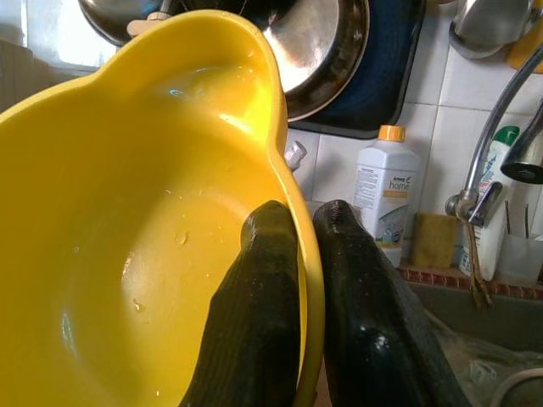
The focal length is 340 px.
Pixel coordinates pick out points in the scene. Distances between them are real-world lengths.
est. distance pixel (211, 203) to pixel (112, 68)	0.060 metres
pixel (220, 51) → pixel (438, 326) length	0.557 metres
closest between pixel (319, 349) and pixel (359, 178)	pixel (319, 349)
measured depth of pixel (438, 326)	0.528 metres
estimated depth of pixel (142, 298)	0.135 metres
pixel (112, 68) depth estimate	0.116 metres
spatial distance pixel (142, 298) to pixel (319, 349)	0.094 metres
